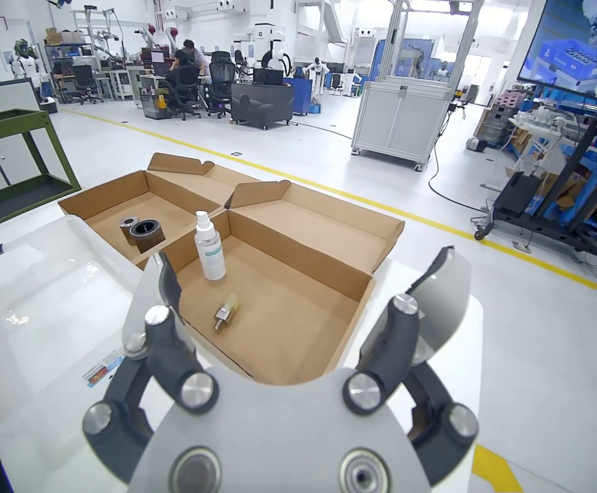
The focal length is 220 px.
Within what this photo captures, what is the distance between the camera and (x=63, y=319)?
13.17 inches

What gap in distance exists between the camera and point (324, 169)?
8.068 feet

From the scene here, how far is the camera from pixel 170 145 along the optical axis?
2.769 metres

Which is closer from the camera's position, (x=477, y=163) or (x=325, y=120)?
(x=477, y=163)

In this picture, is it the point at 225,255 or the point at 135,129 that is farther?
the point at 135,129

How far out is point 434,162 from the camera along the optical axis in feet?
9.468

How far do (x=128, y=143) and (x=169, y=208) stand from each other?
2.981 metres

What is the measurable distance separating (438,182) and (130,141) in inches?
147.96

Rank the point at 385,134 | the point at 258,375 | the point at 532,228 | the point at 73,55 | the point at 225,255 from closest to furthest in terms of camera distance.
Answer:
the point at 258,375 < the point at 225,255 < the point at 532,228 < the point at 385,134 < the point at 73,55

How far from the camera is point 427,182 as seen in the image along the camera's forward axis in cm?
237.1

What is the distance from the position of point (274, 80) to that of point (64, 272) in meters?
3.724

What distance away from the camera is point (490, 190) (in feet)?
7.606

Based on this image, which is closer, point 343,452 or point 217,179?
point 343,452

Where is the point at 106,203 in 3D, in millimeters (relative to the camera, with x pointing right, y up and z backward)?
(-470, 85, -555)

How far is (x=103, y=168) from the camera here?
2163mm

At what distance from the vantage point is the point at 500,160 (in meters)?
3.220

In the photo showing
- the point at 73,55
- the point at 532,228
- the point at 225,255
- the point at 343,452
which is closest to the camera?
the point at 343,452

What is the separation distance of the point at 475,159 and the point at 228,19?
247.20 inches

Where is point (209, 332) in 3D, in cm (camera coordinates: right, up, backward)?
(-12.2, -14.4, -33.3)

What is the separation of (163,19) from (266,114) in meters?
4.905

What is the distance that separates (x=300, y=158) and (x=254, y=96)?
144.8cm

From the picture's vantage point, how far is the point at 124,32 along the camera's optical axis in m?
4.790

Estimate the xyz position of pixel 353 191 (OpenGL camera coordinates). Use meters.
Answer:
(0.586, 0.421, -2.080)
